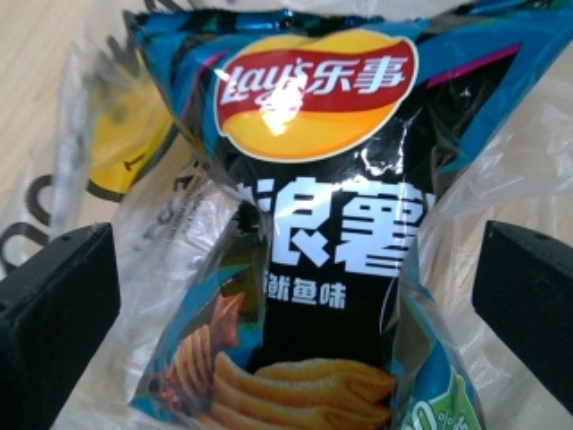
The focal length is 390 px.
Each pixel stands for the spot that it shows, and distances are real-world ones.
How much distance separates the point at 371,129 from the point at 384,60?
0.069ft

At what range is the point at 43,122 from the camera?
0.27 meters

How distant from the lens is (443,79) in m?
0.10

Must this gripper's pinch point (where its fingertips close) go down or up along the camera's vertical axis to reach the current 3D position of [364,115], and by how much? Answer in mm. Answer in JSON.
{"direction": "up", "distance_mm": 32}

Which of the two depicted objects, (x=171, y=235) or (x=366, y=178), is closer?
(x=366, y=178)

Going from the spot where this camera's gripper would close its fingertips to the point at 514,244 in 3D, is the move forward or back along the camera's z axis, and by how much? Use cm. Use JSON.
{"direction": "back", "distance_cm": 2.6}

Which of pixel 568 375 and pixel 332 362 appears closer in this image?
pixel 568 375

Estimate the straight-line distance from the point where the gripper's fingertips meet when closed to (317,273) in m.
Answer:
0.02

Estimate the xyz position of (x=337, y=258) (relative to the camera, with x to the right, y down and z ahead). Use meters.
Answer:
(0.012, 0.011, 0.098)

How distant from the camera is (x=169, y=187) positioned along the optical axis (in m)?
0.23

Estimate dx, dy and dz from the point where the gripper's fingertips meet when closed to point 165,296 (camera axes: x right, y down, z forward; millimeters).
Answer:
(-71, 41, 107)

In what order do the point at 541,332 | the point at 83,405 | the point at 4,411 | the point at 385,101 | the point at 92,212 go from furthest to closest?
the point at 92,212
the point at 83,405
the point at 385,101
the point at 541,332
the point at 4,411

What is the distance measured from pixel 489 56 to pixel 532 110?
0.11 metres

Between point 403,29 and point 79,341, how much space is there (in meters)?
0.11

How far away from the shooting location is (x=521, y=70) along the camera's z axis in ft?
0.36

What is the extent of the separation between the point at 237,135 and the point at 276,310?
0.05m

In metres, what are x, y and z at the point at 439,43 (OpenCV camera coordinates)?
(0.041, -0.046, 0.107)

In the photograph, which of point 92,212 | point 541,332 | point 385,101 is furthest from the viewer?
point 92,212

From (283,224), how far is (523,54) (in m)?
0.08

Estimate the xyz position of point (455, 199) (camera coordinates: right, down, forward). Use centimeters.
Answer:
(8.2, -0.7, 19.6)

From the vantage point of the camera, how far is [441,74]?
105 mm

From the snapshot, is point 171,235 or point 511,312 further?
point 171,235

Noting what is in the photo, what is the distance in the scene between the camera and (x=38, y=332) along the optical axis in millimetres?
60

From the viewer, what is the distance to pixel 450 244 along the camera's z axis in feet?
0.64

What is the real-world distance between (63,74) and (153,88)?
0.187 feet

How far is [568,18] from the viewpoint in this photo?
11.0 centimetres

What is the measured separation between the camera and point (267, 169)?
105 mm
